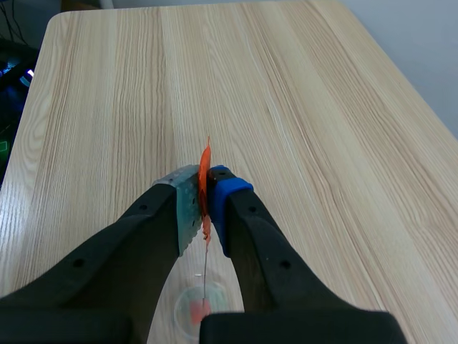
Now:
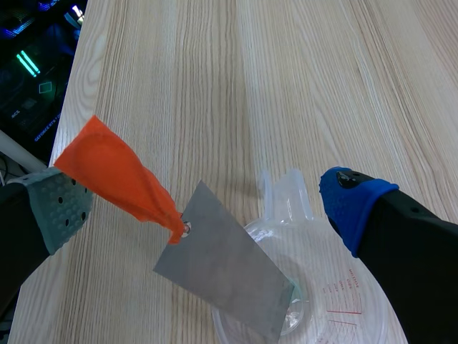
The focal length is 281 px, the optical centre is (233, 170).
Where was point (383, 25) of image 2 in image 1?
[287, 73]
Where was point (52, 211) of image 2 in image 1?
on the gripper
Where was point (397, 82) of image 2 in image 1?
[299, 117]
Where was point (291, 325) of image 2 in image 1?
hidden
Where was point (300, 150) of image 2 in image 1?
hidden
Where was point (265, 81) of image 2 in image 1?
[190, 125]
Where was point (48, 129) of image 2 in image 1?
hidden
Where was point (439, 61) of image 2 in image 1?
[331, 98]
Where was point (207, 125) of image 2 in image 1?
[141, 166]
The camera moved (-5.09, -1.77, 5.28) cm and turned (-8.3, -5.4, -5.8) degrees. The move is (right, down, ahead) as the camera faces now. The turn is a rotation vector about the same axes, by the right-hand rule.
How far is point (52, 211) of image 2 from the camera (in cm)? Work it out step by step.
Same point in image 1: it moves with the camera, so can't triangulate
Depth ~ 9.0 cm
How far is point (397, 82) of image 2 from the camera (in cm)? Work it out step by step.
Same point in image 1: (299, 117)
Lens distortion: small
Without the rotation = (299, 117) rotated by (8.3, 5.4, 5.8) degrees = (338, 80)
Disparity in x = 338 - 397 = -59 px
Pixels from centre = 338 - 233 = 105 px
Depth = (focal length * move right - pixels from centre * move ahead) / disparity = (281 * (-5.09) - 105 * 5.28) / (-59) = (-1430.29 - 554.4) / (-59) = -1984.69 / (-59) = 33.6 cm
